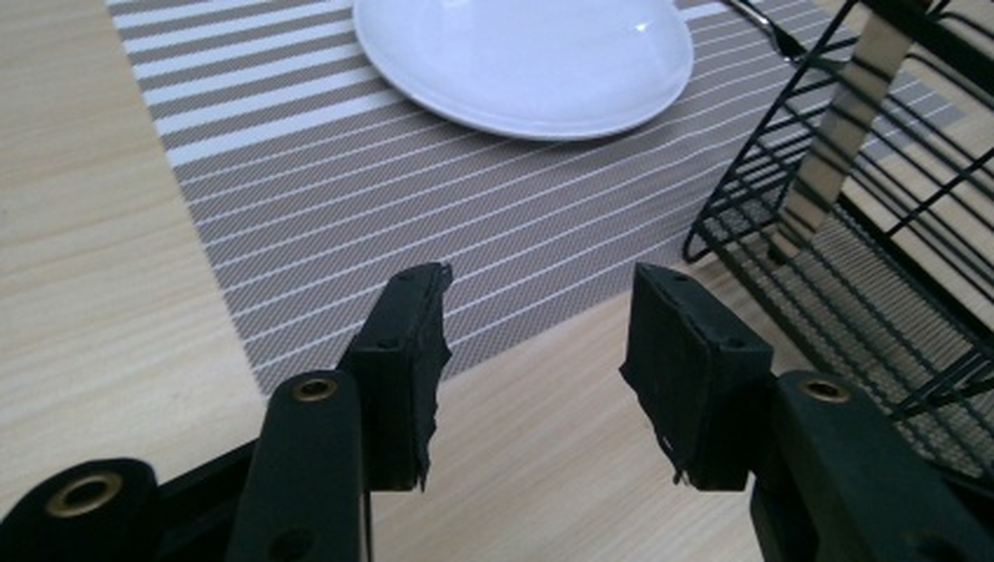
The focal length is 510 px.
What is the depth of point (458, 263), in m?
0.228
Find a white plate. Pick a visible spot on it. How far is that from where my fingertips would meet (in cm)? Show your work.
Where the fingertips would meet: pixel (540, 315), depth ~ 11.4 cm
White plate: pixel (535, 69), depth ~ 29.7 cm
Ahead = object depth - fingertip depth = 29.7 - 11.4 = 18.3 cm
Right of the fingertips ~ 1.3 cm
Down from the fingertips ~ -13.2 cm
Distance = sqrt(ahead**2 + right**2 + down**2) = sqrt(18.3**2 + 1.3**2 + (-13.2)**2) = 22.6 cm
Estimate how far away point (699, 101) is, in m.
0.307
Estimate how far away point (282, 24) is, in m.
0.298
